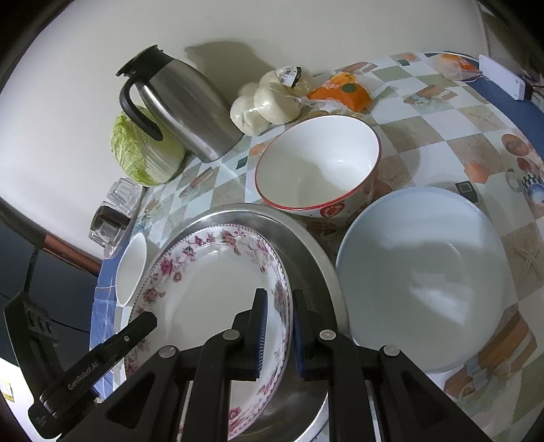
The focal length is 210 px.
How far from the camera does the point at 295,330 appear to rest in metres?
0.09

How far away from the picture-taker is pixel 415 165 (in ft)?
0.56

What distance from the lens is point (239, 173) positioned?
12.10 inches

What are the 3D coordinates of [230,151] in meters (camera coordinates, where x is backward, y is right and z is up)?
(-0.366, -0.085, 0.167)

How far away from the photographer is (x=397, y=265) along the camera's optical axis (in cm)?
14.9

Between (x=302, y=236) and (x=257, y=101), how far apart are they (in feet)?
0.85

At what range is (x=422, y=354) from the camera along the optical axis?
109mm

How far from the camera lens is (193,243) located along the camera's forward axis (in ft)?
0.64

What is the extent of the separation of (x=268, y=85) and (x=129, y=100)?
22.3 cm

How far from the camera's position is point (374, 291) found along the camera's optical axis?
140mm

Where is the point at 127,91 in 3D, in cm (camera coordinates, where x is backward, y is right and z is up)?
(-20.0, -23.0, 23.0)

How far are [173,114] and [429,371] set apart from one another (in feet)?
1.56

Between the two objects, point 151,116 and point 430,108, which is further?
point 151,116

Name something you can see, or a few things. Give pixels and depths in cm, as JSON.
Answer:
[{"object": "red-rimmed bowl", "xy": [316, 167], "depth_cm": 22.3}, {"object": "pale blue bowl", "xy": [424, 272], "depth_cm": 13.4}]

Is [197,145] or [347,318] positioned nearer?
[347,318]

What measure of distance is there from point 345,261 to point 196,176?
0.36m

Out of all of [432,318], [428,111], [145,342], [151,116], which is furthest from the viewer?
[151,116]

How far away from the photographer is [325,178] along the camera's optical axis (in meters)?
0.22
